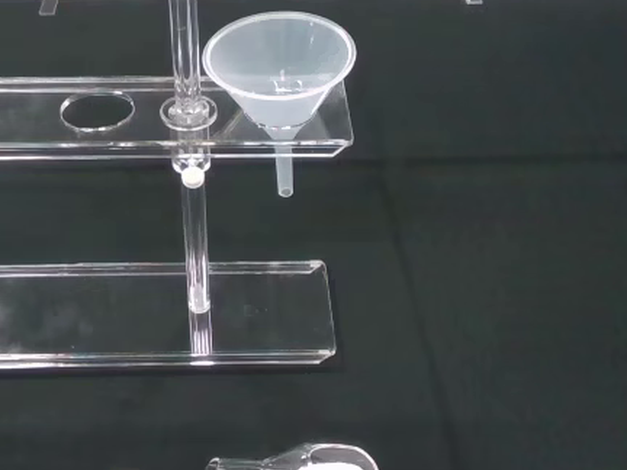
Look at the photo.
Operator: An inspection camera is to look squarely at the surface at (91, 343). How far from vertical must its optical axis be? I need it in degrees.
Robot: 0
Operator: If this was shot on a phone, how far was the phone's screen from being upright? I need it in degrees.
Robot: 42
